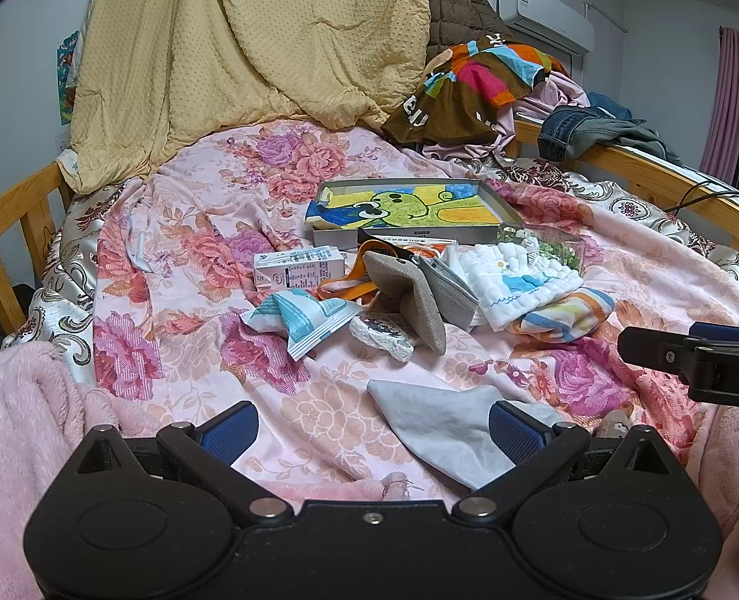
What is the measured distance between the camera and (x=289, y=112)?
0.911m

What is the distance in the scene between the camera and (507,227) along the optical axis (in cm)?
51.0

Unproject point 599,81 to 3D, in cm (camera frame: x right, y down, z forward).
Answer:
(178.6, -175.6, 198.3)

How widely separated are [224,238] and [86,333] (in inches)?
12.12

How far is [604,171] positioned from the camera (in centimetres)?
63.2

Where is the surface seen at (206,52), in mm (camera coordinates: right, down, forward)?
(-509, -780, 834)

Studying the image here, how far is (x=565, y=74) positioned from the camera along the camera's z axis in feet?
3.067

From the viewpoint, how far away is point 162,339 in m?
0.282

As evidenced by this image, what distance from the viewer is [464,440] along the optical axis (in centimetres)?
24.0

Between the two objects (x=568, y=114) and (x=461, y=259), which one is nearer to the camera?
(x=461, y=259)

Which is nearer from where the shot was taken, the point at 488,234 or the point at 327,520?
the point at 327,520

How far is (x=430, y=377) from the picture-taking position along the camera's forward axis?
28.9 centimetres

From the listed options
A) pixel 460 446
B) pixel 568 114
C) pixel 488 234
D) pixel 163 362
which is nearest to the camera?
pixel 460 446

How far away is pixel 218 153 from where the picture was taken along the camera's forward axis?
797 mm

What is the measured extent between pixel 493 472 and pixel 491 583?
218mm

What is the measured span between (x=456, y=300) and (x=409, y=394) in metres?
0.144

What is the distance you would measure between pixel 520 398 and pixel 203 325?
0.274 meters

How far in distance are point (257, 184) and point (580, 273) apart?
2.272ft

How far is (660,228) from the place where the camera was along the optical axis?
0.476m

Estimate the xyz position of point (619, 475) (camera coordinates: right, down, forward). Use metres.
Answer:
(0.055, 0.038, 0.057)

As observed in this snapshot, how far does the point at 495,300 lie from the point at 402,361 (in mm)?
134

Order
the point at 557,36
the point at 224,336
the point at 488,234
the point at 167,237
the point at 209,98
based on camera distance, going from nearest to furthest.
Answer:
the point at 224,336 → the point at 167,237 → the point at 488,234 → the point at 209,98 → the point at 557,36
